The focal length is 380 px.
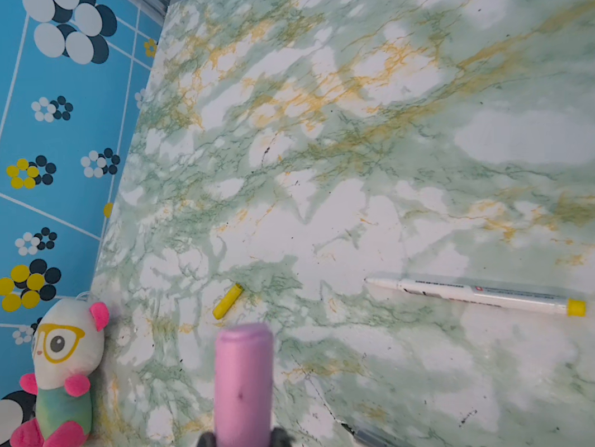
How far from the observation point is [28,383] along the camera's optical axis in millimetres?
454

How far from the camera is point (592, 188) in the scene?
0.855 ft

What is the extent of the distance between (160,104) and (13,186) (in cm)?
25.9

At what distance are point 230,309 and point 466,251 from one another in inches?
8.57

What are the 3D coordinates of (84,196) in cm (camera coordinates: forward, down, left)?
(59.9, -4.5, 37.3)

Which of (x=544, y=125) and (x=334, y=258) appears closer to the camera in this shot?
(x=544, y=125)

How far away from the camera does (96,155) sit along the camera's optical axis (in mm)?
610

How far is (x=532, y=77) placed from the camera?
295 millimetres

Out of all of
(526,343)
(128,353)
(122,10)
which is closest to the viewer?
(526,343)

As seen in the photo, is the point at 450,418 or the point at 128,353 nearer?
the point at 450,418

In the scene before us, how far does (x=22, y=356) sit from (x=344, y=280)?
0.57 metres

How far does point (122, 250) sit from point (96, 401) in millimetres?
205

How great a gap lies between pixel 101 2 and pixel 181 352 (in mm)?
554

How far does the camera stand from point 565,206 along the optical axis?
26.5 cm

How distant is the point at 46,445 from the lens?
40.2cm

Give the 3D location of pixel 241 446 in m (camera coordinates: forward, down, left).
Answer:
(0.078, 0.045, 0.012)

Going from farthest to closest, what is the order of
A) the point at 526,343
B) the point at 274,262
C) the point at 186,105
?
the point at 186,105, the point at 274,262, the point at 526,343

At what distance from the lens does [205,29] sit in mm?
544

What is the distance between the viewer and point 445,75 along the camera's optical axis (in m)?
0.33

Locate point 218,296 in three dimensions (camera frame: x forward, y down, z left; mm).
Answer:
(396, 74, 87)

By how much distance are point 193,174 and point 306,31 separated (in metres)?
0.20

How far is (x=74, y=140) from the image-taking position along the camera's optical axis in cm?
57.5

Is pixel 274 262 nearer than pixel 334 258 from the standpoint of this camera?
No
